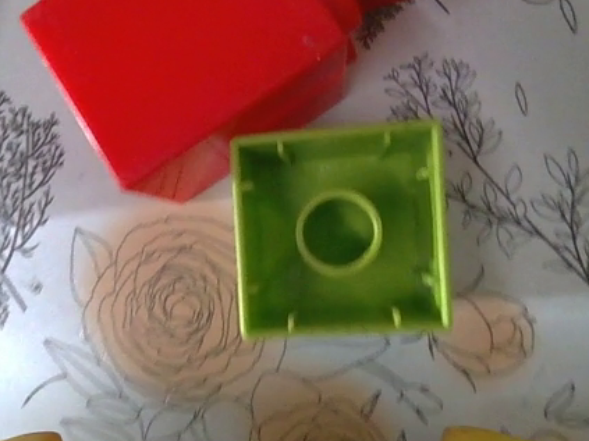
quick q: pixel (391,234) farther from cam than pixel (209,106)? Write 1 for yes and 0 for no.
1
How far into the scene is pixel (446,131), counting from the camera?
Looks like 10.6 centimetres.
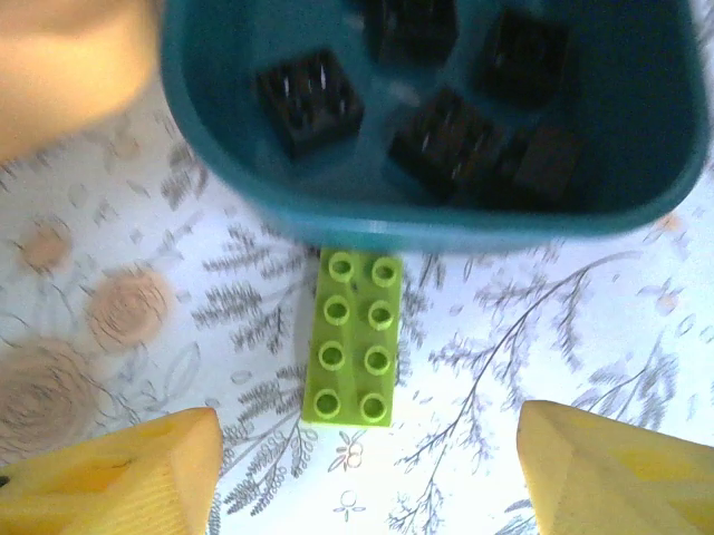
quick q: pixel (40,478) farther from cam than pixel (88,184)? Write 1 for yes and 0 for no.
0
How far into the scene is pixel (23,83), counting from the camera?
Looks like 12.6 centimetres.
